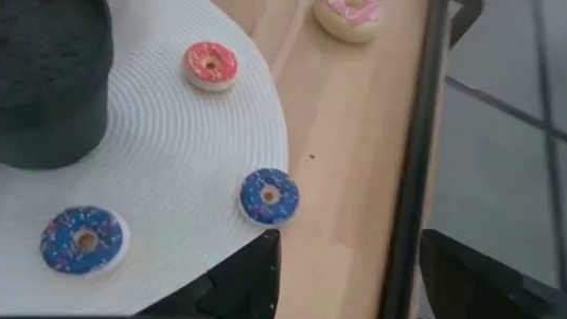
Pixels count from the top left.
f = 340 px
If a grasp were aimed at the exact centre of this view, on which side of the gripper would the small donut at x=86, y=233 be, left or right?

Left

Should someone who says the small donut at x=86, y=233 appears left of the gripper in the wrist camera view be corrected?

No

